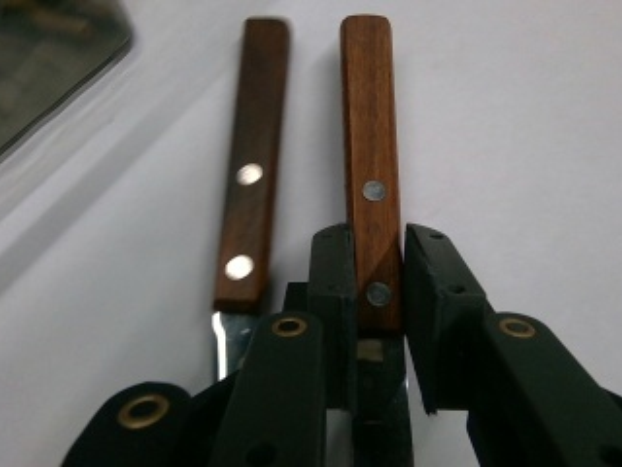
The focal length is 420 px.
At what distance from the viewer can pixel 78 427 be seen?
10.5cm

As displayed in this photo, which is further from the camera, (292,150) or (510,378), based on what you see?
(292,150)

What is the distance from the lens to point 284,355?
63 mm

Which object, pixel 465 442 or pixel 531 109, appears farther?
pixel 531 109

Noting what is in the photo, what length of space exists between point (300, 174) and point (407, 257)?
51 millimetres

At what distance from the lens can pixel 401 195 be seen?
128 millimetres

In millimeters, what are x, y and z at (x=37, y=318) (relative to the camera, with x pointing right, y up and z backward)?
(-71, -22, -115)

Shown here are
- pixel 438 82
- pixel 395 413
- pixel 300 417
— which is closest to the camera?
pixel 300 417

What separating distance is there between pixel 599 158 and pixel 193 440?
14.6cm

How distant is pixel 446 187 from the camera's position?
0.129 meters

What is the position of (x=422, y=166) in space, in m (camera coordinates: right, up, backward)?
(0.036, 0.021, -0.132)

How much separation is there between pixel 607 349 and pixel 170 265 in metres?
0.124

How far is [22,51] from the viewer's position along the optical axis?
0.119 meters

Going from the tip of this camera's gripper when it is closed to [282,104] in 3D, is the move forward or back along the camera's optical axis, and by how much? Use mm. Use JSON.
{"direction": "forward", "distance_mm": 19}

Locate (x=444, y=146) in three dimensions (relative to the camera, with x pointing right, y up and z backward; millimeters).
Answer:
(44, 28, -135)

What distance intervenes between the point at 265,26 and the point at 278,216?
0.065 meters

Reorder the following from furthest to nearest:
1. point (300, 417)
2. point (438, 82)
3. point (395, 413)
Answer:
1. point (438, 82)
2. point (395, 413)
3. point (300, 417)

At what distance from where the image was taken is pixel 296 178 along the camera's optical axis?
0.428 ft

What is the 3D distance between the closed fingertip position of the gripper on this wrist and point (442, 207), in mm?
31

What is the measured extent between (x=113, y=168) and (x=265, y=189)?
50 millimetres

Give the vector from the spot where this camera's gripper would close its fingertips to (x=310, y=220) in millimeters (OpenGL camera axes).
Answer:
(-18, 11, -13)

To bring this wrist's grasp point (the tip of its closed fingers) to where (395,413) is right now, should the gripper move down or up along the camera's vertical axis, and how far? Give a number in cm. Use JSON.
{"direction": "down", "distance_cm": 2.9}

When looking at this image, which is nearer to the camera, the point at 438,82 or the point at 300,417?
the point at 300,417

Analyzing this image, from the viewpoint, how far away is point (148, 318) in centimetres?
11.5

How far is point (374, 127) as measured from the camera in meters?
0.104

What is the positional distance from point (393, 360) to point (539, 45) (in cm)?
13.4

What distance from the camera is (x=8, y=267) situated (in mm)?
120
